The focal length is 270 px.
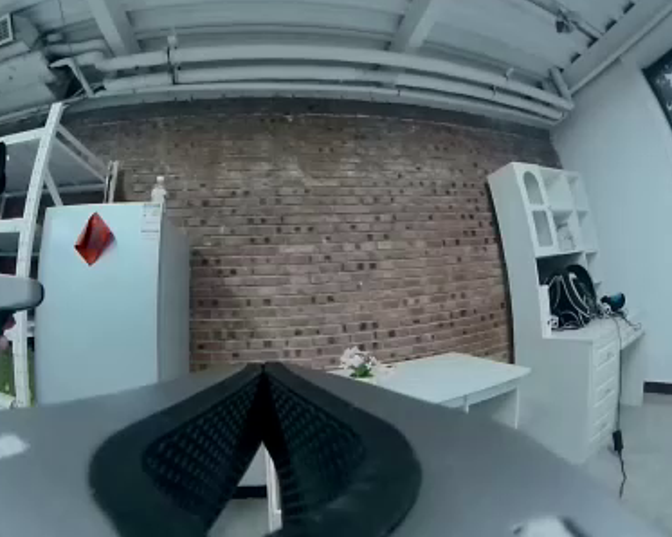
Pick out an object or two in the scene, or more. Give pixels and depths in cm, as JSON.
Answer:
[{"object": "desk", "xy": [453, 382], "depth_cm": 117.7}]

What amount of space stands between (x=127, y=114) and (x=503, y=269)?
2.909m

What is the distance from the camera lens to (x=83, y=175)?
1.049 meters

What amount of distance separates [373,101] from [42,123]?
2553 mm

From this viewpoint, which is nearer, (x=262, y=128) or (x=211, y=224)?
(x=211, y=224)

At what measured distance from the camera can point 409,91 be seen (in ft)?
5.673

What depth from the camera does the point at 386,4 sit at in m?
1.302

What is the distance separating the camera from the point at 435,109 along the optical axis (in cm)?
197.5

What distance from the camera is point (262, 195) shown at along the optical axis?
1513 millimetres

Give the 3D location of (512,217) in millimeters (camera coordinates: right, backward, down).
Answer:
(1217, -1763, -310)

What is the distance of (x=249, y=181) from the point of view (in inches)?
59.07

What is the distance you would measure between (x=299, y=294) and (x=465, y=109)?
2045 mm

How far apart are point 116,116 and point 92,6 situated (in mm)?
782

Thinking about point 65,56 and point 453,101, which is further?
point 453,101

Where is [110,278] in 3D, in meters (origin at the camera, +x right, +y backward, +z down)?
(-0.753, -0.721, 0.059)

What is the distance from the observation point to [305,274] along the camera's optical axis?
153.5 cm

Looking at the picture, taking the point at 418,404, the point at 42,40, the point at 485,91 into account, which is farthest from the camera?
the point at 485,91

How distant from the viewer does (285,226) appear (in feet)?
5.028
